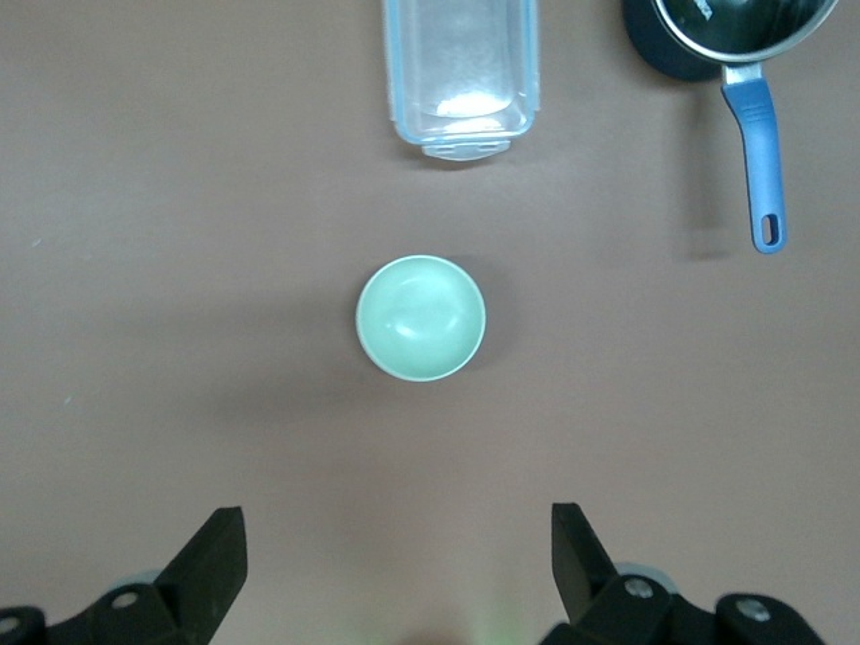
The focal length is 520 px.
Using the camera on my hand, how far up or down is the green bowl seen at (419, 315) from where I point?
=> Target offset 0.9 in up.
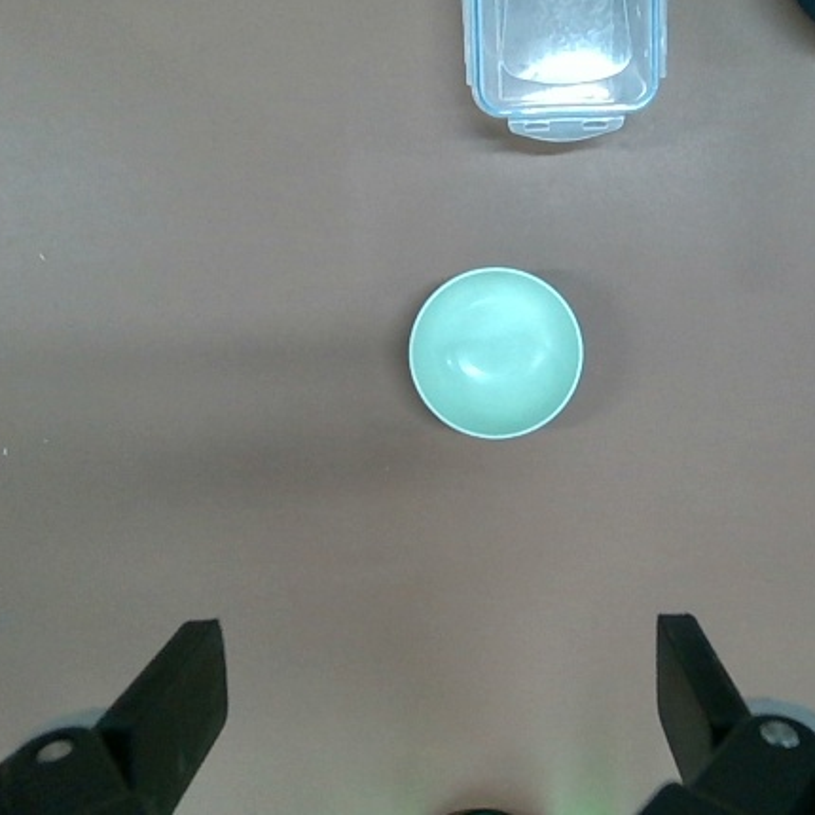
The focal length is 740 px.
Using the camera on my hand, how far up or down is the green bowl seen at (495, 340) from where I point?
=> Target offset 1.1 in up.
